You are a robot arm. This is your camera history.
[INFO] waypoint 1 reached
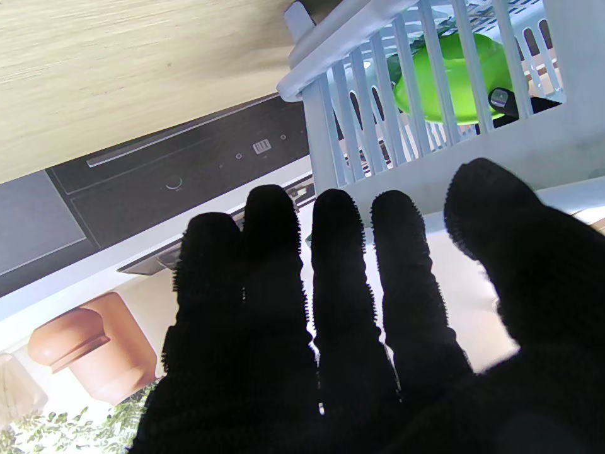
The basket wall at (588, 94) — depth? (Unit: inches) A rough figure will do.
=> Its depth is about 5 inches.
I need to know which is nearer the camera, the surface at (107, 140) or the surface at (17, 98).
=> The surface at (17, 98) sits closer.
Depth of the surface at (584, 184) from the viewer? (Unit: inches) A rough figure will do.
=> The surface at (584, 184) sits about 5 inches away.
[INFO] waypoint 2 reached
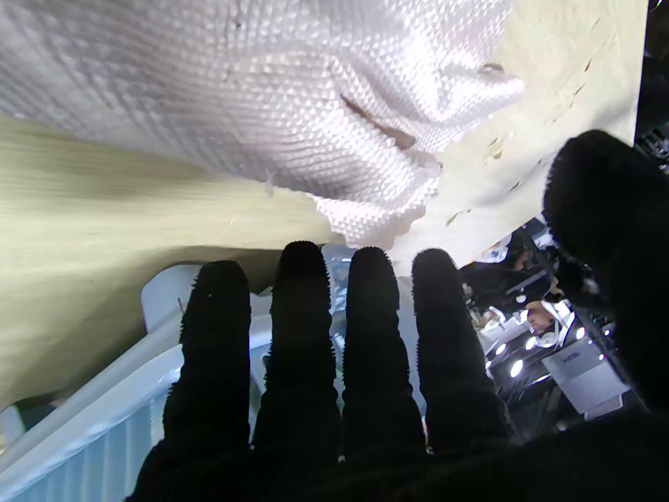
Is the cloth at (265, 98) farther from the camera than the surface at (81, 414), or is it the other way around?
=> It's the surface at (81, 414).
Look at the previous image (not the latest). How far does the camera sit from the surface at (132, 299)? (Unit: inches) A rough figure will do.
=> It's 19 inches away.
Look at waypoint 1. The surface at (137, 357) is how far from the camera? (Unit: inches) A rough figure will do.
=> It's 19 inches away.
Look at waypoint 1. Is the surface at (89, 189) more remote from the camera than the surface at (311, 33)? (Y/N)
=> Y
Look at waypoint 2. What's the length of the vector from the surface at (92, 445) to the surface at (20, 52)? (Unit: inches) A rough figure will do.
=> ~8 inches
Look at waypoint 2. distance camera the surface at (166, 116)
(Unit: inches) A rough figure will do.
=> Close to 5 inches.
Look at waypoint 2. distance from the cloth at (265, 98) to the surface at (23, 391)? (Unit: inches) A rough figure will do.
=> Roughly 11 inches.
